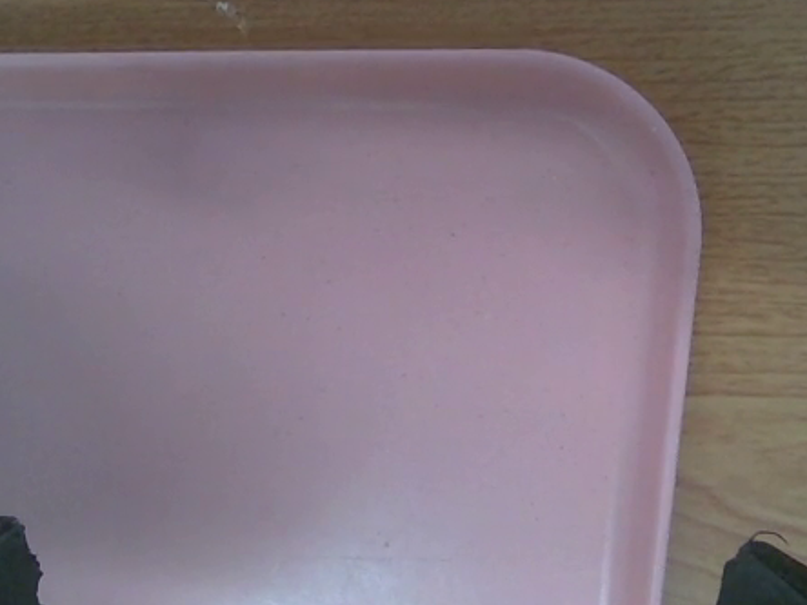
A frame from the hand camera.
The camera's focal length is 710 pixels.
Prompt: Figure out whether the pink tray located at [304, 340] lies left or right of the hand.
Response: Left, judging by the image.

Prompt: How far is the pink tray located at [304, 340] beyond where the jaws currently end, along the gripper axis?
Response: Still 2.6in.

